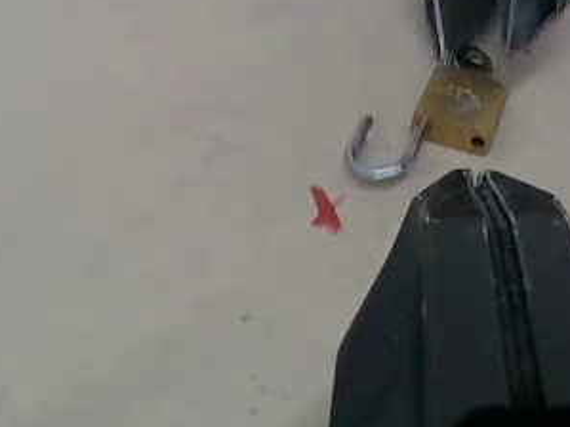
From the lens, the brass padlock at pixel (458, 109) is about 211 mm away.
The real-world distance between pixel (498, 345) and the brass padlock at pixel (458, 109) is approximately 157 mm.
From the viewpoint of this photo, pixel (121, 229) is 199 mm away.
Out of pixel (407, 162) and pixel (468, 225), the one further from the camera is pixel (407, 162).
